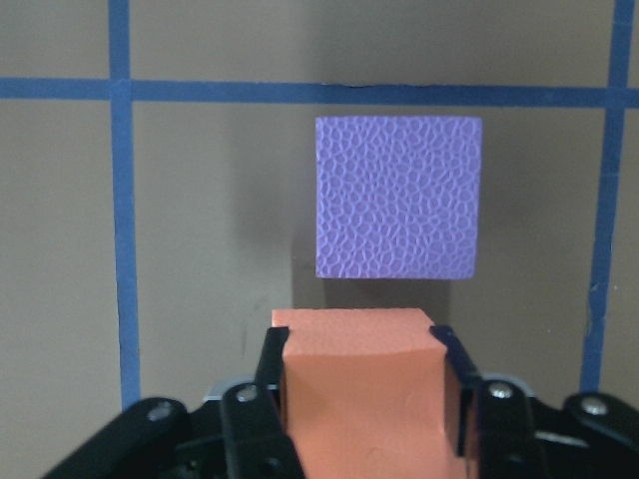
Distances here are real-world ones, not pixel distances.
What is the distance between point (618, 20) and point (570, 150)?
65 millimetres

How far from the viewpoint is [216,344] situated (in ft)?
0.788

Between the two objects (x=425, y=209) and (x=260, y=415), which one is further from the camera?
(x=425, y=209)

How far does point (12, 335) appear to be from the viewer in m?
0.239

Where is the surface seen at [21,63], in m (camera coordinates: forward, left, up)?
(0.223, 0.147, 0.084)

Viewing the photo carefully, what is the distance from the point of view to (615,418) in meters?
0.098

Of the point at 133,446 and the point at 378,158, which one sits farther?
the point at 378,158

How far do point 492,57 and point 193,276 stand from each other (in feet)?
0.598

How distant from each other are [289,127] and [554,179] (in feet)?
0.439

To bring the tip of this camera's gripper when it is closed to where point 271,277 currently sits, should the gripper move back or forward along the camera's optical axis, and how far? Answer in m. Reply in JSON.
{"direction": "forward", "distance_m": 0.077}

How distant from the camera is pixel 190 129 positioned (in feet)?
0.745

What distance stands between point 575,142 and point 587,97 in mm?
22

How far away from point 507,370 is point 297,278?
0.394 feet

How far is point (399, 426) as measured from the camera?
14.0 cm

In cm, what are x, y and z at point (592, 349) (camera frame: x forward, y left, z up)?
(24.3, -13.8, -5.8)

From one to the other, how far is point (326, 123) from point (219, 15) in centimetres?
9.7

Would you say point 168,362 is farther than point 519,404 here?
Yes

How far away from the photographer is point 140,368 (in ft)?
0.792

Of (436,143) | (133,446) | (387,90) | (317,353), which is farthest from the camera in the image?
(387,90)

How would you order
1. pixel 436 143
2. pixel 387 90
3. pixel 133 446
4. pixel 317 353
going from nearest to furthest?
pixel 133 446 < pixel 317 353 < pixel 436 143 < pixel 387 90

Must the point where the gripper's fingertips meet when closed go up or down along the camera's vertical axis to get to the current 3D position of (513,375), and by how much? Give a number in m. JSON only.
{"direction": "down", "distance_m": 0.033}

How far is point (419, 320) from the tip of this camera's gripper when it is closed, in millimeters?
25

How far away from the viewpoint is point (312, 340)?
149mm

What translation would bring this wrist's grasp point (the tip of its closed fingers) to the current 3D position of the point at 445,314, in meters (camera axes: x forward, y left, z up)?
(0.081, -0.049, -0.001)

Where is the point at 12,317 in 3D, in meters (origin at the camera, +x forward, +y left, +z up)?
(0.238, 0.161, -0.041)

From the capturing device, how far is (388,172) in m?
0.171

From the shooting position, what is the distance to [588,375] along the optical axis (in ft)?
0.801
